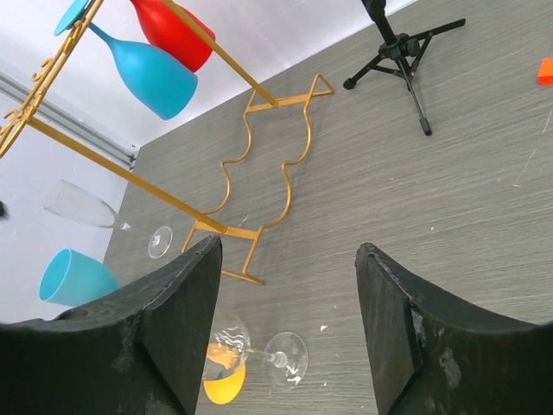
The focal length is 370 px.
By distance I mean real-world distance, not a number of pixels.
**Please give distance of the point at (300,225) from the point at (392,35).**
Straight-line distance, the point at (300,225) to the point at (392,35): 28.0 centimetres.

**The point at (185,116) is how far from the point at (238,251)?**
Measured point to point, the point at (238,251) and the point at (185,116) are 45.9 centimetres apart.

**Need depth of the point at (251,344) from the camera.**
The camera is separated from the point at (251,344) by 49.9 centimetres.

**Check whether the point at (257,216) lies at a greater depth than the point at (185,116). (yes/no)**
No

**Need depth of the point at (392,35) from the camera.**
The photo places the point at (392,35) at a depth of 47.2 centimetres.

**how far is it the point at (257,216) to the point at (285,290)**
A straight line from the point at (257,216) to the point at (285,290) would be 14.7 centimetres long.

**Please report the distance between the lens and the point at (238,251).**
The point at (238,251) sits 59.8 centimetres from the camera.

**Tell me the distance from the viewpoint to the point at (285,290).**
From the lens, the point at (285,290) is about 50.4 centimetres away.

